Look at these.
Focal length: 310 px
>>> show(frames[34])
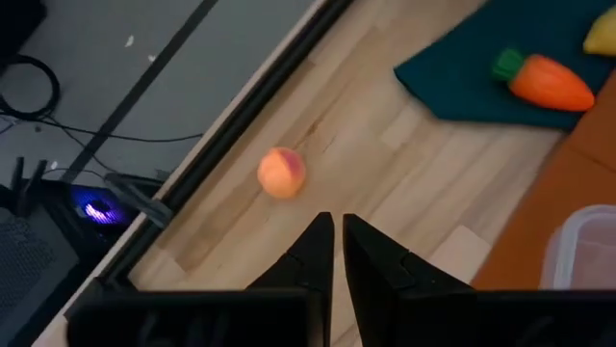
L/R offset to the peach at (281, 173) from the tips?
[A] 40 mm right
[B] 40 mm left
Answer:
B
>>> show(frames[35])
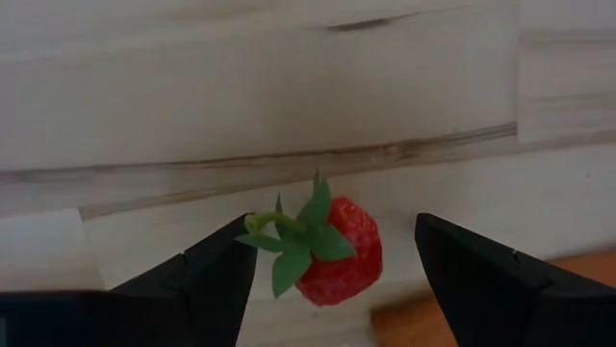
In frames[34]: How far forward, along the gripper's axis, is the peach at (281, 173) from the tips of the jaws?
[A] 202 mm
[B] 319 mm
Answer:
A
